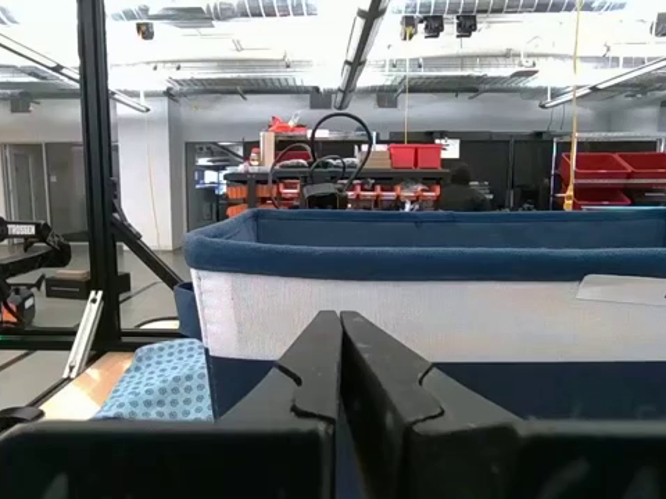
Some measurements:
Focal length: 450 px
The camera depth at the point at <6, 270> is 73.7cm.
The camera depth at the point at <537, 117> is 474.6cm.
The camera depth at the point at <380, 119> is 482.4cm.
The camera depth at the point at <448, 289> is 13.0cm.
The camera depth at the point at <383, 455> is 7.0cm.
The camera depth at the point at <389, 178> is 223.0cm.
From the lens, the point at <551, 304> is about 13.1cm away.
